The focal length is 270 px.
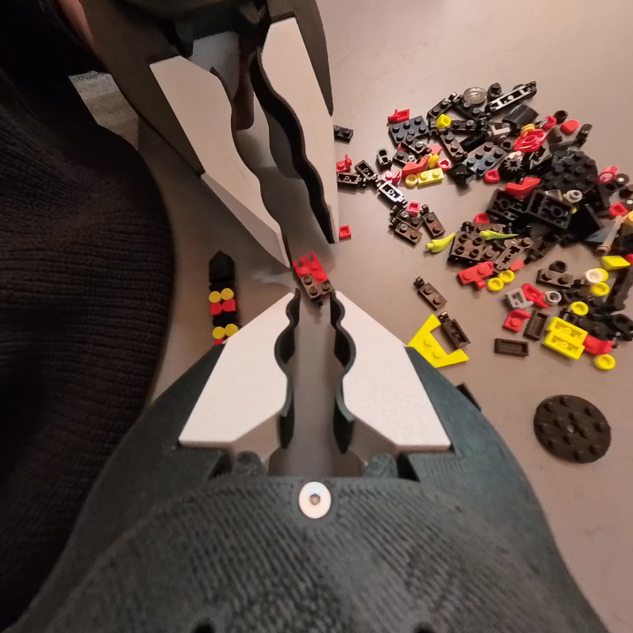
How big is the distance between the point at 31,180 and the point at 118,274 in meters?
0.07

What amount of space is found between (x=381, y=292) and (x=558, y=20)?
9.68 inches

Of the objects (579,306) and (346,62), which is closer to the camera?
(579,306)

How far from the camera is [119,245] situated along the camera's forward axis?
0.17 m

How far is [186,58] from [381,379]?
0.16 metres

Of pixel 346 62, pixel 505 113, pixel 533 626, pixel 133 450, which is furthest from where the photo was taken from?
pixel 346 62

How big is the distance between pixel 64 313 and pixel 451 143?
0.864 feet

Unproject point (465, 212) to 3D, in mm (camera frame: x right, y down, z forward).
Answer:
(97, -68, 172)

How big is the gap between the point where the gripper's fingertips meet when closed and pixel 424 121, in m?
0.15

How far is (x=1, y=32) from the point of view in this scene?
16.8 centimetres

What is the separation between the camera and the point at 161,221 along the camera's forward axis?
0.19m

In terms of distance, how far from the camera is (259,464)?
58mm

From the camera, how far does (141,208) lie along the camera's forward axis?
0.19 m

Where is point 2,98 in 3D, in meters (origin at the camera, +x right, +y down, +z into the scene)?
(-0.188, -0.130, 0.159)

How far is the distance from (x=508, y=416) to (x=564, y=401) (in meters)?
0.03

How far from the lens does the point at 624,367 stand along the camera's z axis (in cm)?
13.9

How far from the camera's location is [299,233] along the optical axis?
186mm

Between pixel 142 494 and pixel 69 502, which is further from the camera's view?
pixel 69 502

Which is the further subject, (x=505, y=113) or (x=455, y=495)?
(x=505, y=113)

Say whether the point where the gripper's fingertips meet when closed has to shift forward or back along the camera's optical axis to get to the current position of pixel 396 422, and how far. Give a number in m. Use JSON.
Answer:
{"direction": "back", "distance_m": 0.085}

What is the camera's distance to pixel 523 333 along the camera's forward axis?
0.15m

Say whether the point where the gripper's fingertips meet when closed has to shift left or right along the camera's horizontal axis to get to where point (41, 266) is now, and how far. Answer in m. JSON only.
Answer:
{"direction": "left", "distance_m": 0.147}

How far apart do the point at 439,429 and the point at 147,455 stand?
0.229ft

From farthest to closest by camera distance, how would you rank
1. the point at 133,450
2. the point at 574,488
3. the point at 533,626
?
1. the point at 574,488
2. the point at 133,450
3. the point at 533,626

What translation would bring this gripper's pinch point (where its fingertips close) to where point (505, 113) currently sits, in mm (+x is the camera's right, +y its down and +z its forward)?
(131, -126, 32)

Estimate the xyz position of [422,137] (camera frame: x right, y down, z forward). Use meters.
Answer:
(0.075, -0.127, 0.188)

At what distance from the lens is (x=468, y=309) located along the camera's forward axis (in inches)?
6.21
